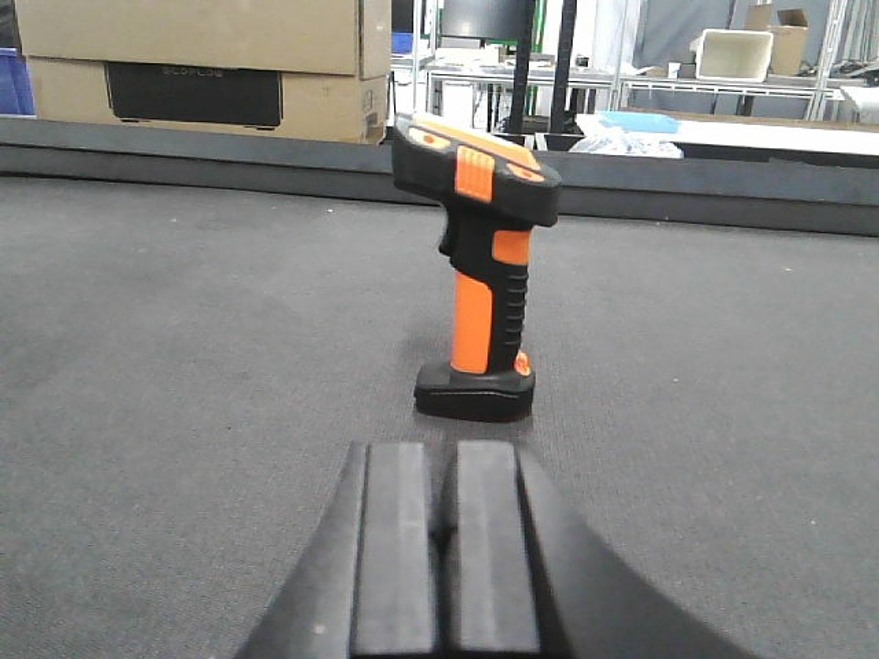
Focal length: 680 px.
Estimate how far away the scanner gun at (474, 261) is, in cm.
42.5
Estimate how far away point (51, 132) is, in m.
0.950
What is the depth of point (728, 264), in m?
0.763
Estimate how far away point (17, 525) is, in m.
0.336
